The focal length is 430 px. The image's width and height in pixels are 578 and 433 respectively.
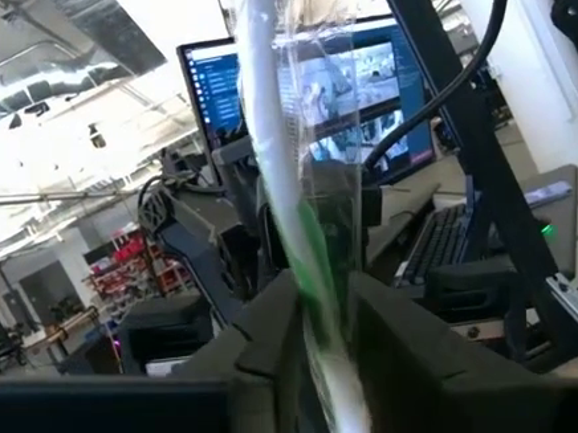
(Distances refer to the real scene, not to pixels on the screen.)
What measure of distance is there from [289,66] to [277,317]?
57 mm

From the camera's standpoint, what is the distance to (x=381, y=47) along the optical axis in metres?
1.057

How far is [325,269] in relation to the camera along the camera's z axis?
99 millimetres

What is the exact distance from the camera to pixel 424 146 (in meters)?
1.190

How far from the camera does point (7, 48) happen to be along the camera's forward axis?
330.0 cm

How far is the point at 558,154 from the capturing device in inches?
142.80

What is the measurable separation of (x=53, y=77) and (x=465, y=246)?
13.000 ft

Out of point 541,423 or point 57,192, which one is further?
point 57,192

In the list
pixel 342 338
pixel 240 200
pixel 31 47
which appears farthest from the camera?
pixel 31 47

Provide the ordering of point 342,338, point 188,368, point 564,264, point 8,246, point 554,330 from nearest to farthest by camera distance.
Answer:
point 188,368 < point 342,338 < point 554,330 < point 564,264 < point 8,246

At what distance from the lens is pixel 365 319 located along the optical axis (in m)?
0.090

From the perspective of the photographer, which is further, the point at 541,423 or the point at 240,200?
the point at 240,200

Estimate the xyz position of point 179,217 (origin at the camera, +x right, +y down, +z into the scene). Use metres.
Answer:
(-0.119, 0.001, 0.465)

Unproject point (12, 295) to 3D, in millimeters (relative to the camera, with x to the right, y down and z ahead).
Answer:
(-2899, 834, 4452)

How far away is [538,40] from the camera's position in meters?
3.445

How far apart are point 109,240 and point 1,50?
2.164 metres

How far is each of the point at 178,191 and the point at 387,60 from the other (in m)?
0.784

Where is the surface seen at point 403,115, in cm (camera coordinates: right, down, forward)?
(29.7, -26.2, 111.4)

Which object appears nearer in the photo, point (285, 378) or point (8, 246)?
point (285, 378)

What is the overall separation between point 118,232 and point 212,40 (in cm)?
443.1

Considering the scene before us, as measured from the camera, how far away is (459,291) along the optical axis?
205 millimetres

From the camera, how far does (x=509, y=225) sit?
0.513 meters

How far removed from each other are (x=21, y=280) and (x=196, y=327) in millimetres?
5179
